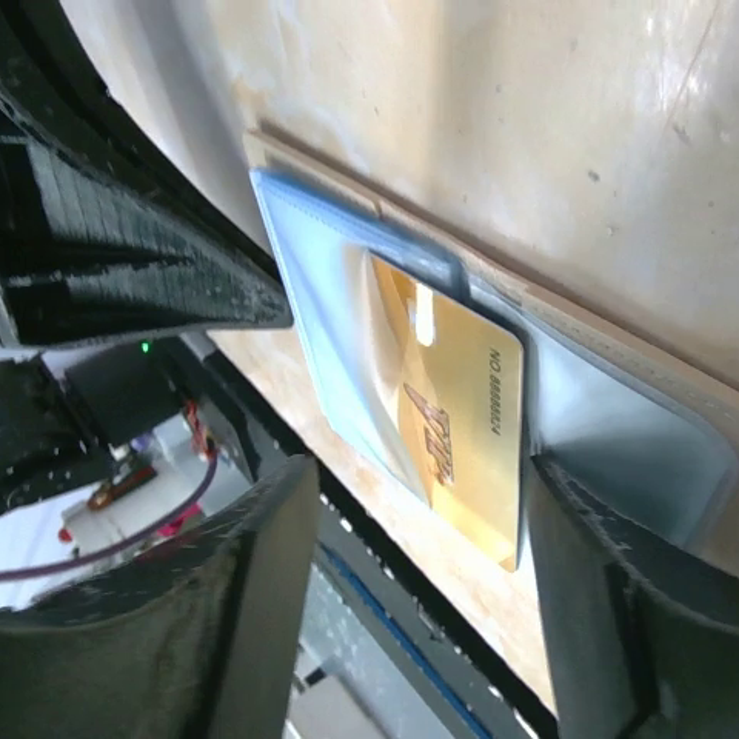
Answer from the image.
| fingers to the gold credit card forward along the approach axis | 17 mm |
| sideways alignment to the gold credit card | right by 8 mm |
